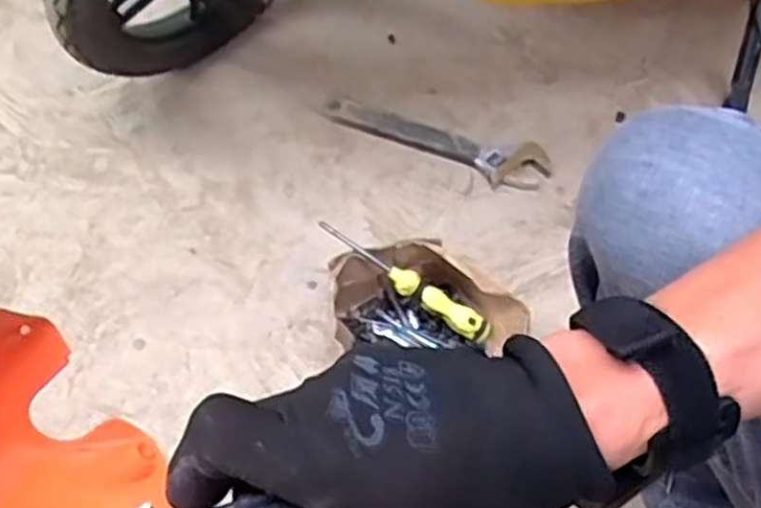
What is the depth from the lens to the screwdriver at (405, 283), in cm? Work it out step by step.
Edges: (318, 222), (489, 338)
Physical size across the view ≈ 21.3 cm
Size in the image = √((489 - 318)² + (338 - 222)²) = 207 px
Focal length ≈ 750 px
Distance = focal length × physical size / size in the image = 750 × 21.3 / 207 = 77.2 cm
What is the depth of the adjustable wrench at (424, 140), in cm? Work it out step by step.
Edges: (323, 115), (551, 168)
Physical size across the view ≈ 29.4 cm
Size in the image = √((551 - 323)² + (168 - 115)²) = 234 px
Distance = focal length × physical size / size in the image = 750 × 29.4 / 234 = 94.2 cm
